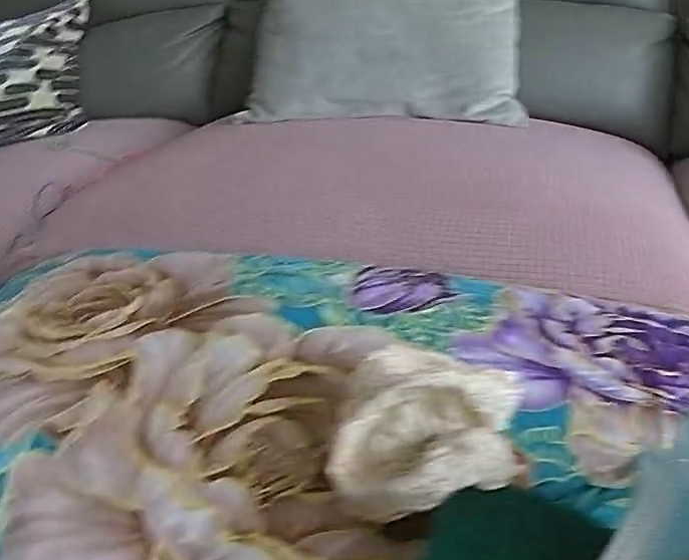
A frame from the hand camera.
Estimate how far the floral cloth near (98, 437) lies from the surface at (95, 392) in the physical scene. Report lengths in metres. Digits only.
0.040
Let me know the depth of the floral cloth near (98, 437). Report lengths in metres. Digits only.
0.305
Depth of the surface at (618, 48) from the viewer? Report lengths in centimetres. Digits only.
86.9
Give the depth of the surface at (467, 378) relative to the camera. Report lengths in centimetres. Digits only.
26.2
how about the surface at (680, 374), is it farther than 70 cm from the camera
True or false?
False
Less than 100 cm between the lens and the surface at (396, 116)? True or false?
True
